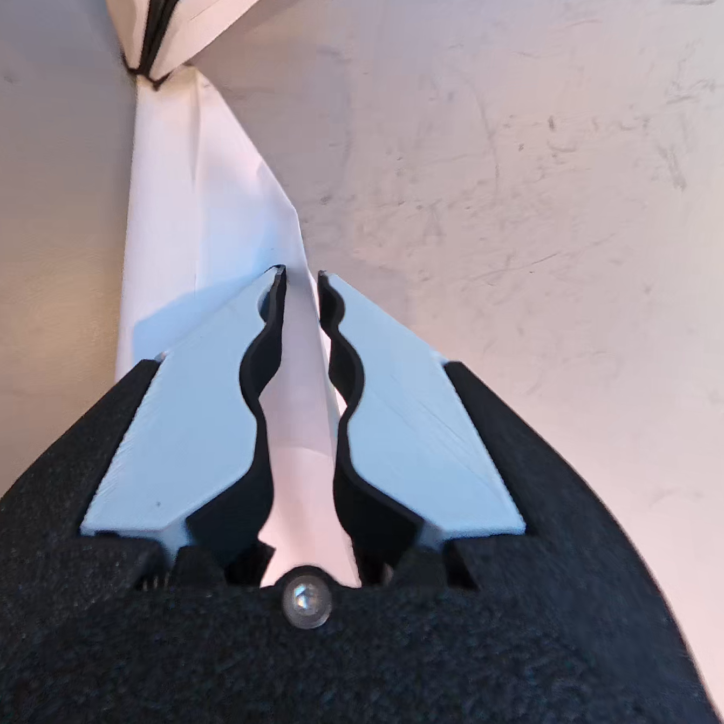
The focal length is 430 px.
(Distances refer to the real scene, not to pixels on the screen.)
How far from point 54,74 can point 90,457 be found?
0.377ft

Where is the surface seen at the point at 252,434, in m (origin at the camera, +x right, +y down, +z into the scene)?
(-0.020, 0.013, 0.078)

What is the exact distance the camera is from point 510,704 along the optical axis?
5.0 cm

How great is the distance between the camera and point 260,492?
0.072 m

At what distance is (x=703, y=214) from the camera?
0.732 ft

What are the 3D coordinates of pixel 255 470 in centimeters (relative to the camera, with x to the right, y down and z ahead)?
(-1.8, 1.8, 7.2)

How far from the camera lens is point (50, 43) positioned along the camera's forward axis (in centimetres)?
10.5

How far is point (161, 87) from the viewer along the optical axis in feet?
0.391

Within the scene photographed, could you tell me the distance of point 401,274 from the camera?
17.1 cm

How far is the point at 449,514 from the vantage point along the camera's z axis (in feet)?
0.231

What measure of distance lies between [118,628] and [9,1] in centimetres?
15.5

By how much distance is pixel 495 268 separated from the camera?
0.614 ft

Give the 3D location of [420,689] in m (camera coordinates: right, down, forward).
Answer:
(0.005, 0.033, 0.049)

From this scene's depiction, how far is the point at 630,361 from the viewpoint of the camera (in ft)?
0.764

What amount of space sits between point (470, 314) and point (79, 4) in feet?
0.560

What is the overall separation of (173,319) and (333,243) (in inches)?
2.48
